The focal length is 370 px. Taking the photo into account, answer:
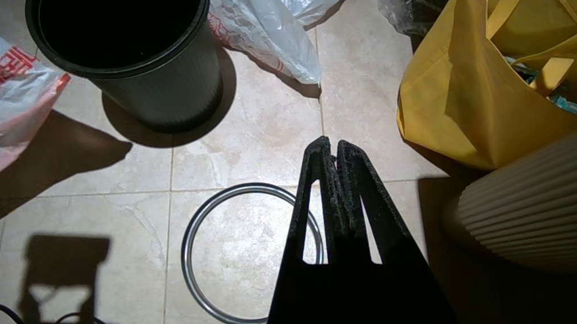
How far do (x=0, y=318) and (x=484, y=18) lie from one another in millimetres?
899

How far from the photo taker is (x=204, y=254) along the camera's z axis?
2.221 ft

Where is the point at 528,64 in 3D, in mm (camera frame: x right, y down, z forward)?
(330, -134, 482)

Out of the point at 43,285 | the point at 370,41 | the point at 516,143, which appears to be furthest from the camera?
the point at 370,41

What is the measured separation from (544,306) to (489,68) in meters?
0.480

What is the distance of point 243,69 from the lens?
795 mm

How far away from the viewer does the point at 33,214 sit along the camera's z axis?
702 mm

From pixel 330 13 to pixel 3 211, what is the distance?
77.5 centimetres

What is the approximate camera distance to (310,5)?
75.9cm

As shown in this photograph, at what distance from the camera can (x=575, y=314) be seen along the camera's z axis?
637 mm

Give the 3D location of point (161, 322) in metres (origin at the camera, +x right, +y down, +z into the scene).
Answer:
(-0.223, 0.282, 0.643)

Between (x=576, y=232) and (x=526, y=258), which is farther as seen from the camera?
(x=526, y=258)

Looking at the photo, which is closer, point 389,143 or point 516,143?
point 516,143

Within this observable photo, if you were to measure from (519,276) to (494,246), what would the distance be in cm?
17.4

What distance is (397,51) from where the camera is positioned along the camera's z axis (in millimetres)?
797

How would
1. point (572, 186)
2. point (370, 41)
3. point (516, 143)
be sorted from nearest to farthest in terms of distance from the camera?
point (572, 186), point (516, 143), point (370, 41)

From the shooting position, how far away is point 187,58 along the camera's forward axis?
0.549 metres

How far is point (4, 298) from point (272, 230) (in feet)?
1.601

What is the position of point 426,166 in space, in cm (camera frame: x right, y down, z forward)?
(27.8, 0.9, 72.4)

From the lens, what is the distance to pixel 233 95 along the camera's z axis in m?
0.776

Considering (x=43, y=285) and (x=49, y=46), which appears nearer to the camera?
(x=49, y=46)

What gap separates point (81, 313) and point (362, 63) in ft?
2.388

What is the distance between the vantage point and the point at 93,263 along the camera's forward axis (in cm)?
67.6
